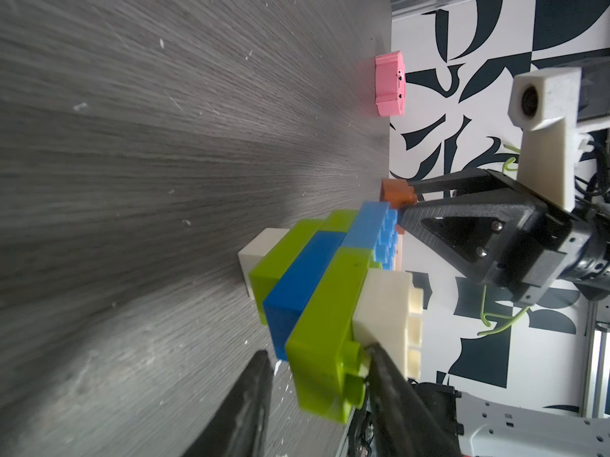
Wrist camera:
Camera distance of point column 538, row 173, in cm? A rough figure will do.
17 centimetres
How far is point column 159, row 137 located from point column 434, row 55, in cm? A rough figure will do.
73 centimetres
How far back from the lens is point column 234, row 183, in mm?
145 millimetres
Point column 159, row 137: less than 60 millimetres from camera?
No
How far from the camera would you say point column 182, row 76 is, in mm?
112 millimetres
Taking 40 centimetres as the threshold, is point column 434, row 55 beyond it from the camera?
Yes
